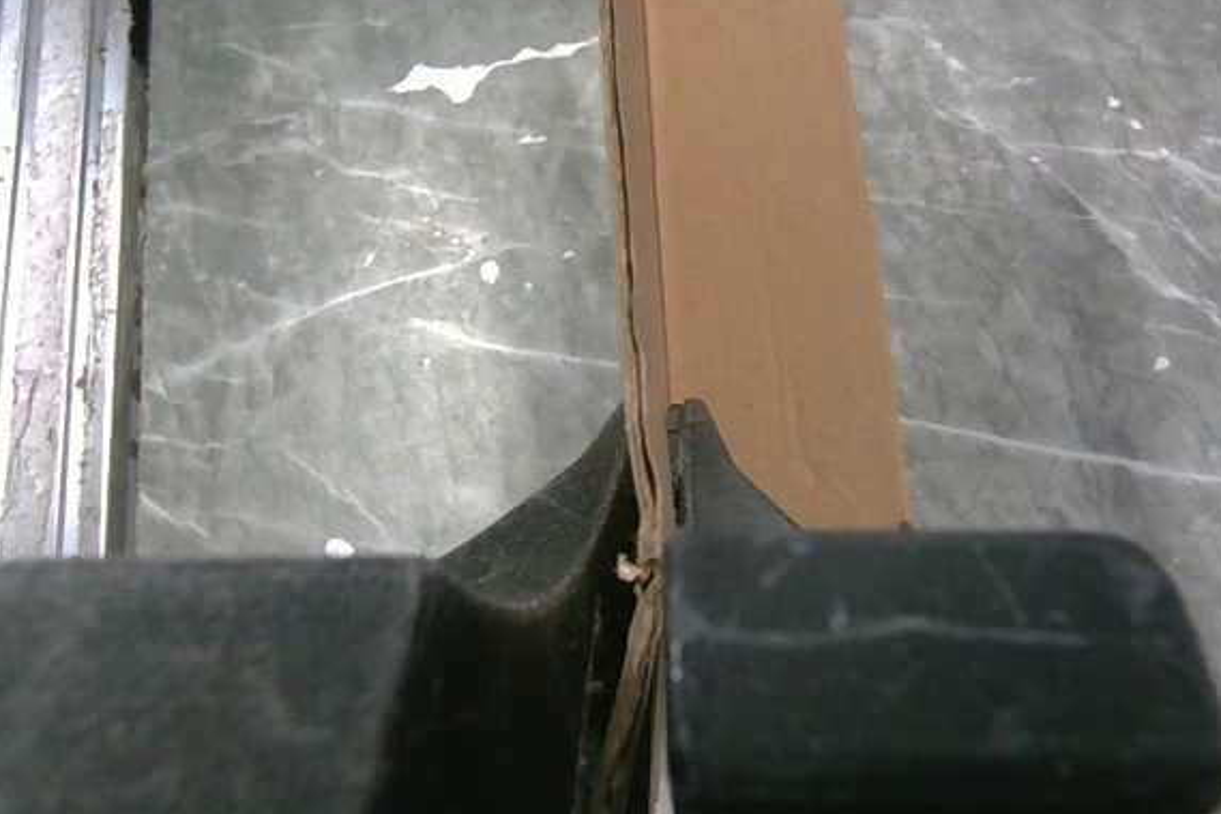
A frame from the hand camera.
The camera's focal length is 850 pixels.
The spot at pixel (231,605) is 24 cm above the tabletop.
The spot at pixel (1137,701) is 24 cm above the tabletop.
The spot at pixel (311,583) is 24 cm above the tabletop.
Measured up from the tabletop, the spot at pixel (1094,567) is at 24 cm.
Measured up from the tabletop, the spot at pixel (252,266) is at 0 cm.
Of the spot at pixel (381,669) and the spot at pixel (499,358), the spot at pixel (499,358) is lower.
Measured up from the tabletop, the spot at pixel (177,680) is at 24 cm.
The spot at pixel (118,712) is 24 cm above the tabletop.
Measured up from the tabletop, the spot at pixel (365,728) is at 24 cm.
